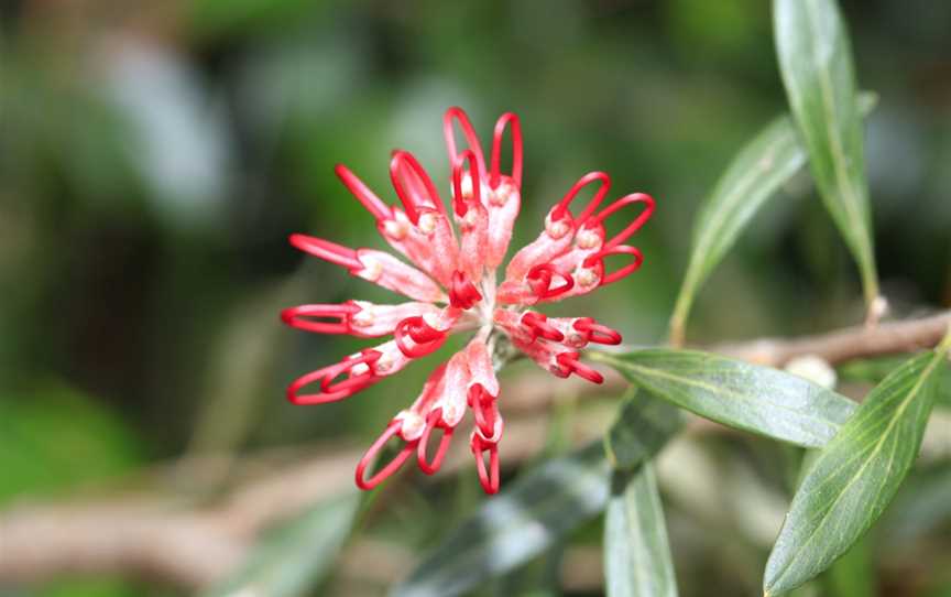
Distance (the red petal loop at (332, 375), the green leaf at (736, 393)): 4.3 centimetres
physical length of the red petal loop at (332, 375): 1.1 centimetres
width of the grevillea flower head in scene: 4.2 centimetres
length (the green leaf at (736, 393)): 2.7 centimetres
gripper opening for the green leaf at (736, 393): 0.7 centimetres
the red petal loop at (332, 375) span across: 0.4 centimetres
